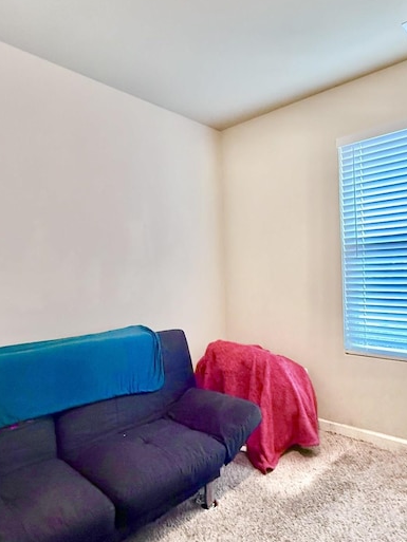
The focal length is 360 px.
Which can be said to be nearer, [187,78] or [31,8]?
[31,8]

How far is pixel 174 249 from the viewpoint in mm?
3088

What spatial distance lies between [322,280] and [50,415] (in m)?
2.11

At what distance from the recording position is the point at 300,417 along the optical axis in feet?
8.04

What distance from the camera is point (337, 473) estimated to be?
7.20 ft

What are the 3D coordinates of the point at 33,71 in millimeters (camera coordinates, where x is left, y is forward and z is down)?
(1054, 2325, -1250)

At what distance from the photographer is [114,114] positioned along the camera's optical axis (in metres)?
2.71

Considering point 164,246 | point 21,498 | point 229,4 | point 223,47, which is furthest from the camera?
point 164,246

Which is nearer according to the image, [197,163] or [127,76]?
[127,76]

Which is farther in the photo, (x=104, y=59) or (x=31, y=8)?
(x=104, y=59)

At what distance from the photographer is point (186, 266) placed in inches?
125

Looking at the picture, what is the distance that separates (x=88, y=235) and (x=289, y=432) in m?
1.97

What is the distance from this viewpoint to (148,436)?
2.02 m

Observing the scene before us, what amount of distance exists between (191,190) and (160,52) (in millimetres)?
1168

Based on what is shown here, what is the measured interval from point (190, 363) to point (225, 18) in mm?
2190

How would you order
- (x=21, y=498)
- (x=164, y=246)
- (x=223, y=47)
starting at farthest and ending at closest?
(x=164, y=246) > (x=223, y=47) > (x=21, y=498)

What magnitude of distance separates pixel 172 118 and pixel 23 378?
2328mm

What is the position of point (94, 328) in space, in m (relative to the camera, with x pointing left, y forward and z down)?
(0.75, 2.57, 0.40)

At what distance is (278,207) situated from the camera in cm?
309

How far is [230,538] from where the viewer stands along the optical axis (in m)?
1.71

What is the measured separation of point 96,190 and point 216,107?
4.19 feet

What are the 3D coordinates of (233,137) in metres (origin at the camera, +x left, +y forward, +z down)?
(-0.30, 3.45, -1.28)

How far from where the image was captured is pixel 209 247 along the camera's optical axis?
11.2 ft
